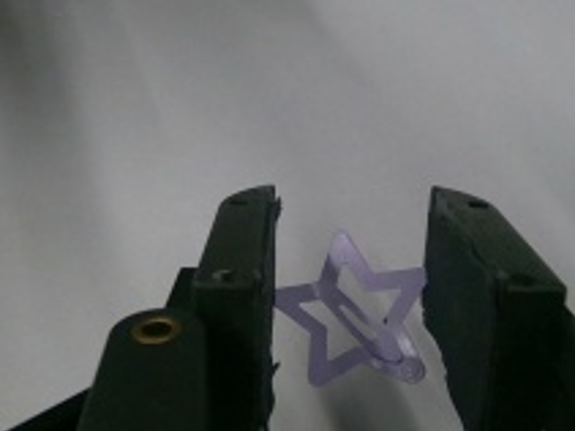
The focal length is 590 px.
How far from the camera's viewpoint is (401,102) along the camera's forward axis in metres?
0.170

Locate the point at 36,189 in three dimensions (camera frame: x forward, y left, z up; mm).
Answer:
(163, 69, 7)

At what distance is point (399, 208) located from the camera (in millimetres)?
151

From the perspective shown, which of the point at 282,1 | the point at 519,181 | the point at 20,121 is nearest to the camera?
the point at 519,181

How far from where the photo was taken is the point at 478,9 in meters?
0.188

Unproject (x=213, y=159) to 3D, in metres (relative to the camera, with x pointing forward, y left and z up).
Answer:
(0.164, 0.020, 0.016)

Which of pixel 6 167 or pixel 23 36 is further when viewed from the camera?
pixel 23 36

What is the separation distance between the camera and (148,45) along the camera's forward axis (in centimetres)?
19.1

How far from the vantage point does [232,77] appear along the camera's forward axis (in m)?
0.180

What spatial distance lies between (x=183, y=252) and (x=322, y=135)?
5.1cm

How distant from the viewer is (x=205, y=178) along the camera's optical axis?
0.161m

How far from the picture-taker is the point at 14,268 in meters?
0.150

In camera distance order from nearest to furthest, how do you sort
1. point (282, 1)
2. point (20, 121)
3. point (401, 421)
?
1. point (401, 421)
2. point (20, 121)
3. point (282, 1)

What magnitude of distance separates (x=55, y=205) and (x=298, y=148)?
67mm

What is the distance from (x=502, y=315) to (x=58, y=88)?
0.522 feet

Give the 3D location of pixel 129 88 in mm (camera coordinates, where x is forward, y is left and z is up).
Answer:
(181, 48, 39)

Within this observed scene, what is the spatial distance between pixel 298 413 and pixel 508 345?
70mm

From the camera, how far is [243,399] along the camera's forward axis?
0.065m

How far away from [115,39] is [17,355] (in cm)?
10.6

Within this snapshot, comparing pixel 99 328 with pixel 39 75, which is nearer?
pixel 99 328

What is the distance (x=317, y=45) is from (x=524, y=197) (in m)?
0.079

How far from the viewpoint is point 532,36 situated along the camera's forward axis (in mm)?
180

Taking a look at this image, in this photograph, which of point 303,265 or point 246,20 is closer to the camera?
point 303,265
